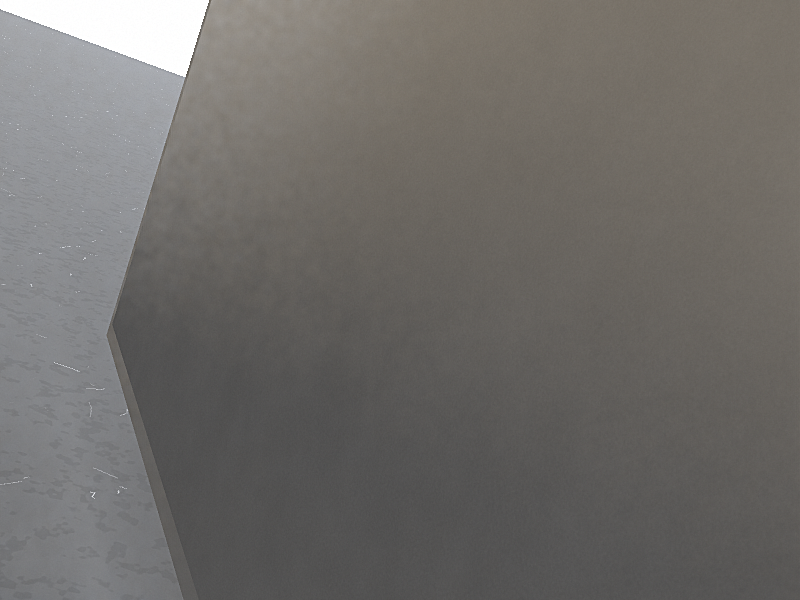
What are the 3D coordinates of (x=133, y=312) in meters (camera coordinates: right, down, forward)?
(-0.152, 0.007, 0.522)

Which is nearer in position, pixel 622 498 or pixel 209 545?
pixel 622 498

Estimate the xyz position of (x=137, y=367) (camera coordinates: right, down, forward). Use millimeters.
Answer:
(-139, 36, 486)

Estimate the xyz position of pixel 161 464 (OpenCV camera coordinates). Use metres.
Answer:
(-0.106, 0.073, 0.409)

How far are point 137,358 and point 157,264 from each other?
5.2 centimetres

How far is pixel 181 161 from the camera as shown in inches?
19.74

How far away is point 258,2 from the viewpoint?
436 millimetres

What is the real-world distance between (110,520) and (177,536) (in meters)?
0.171

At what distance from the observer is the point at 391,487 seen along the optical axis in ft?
0.755

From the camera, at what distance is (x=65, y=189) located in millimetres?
1248

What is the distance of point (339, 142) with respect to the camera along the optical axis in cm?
31.0

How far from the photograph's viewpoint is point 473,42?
0.244m

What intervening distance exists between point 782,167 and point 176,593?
0.414m

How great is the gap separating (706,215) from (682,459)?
0.137 feet

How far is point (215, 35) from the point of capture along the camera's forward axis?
1.630ft

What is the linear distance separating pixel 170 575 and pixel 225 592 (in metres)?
0.197

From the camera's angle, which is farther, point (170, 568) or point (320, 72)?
point (170, 568)

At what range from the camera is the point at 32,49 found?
288.9 centimetres

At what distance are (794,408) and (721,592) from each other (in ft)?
0.098

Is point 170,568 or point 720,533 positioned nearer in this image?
point 720,533

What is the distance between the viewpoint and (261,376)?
0.325 metres

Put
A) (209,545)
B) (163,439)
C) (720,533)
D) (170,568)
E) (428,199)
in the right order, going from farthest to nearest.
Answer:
(170,568) > (163,439) > (209,545) > (428,199) > (720,533)

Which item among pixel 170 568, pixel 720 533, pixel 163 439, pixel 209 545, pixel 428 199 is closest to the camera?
pixel 720 533
